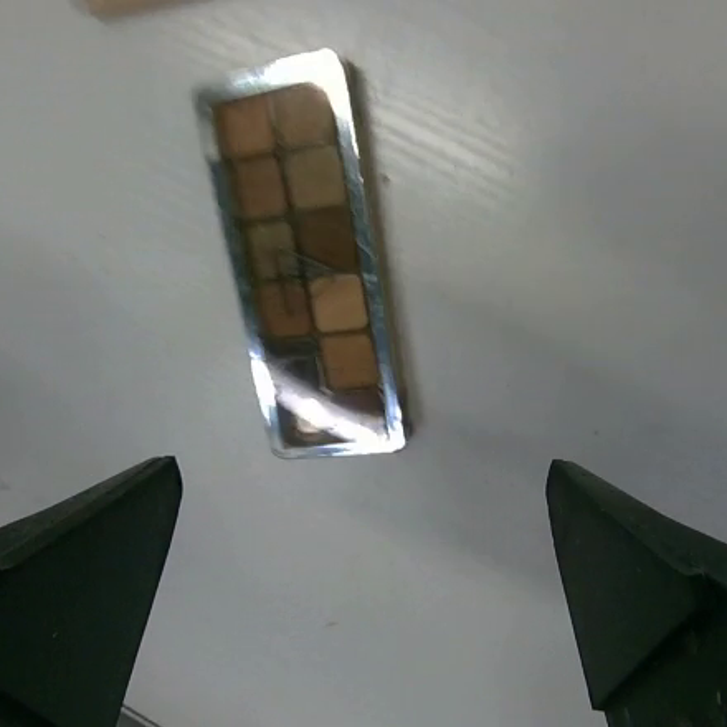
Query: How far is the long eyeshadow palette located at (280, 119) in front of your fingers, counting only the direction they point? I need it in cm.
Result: 11.8
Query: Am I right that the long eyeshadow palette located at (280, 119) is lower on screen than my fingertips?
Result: no
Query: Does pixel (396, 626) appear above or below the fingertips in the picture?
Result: below
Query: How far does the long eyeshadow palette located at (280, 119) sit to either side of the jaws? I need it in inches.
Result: 1.1 left
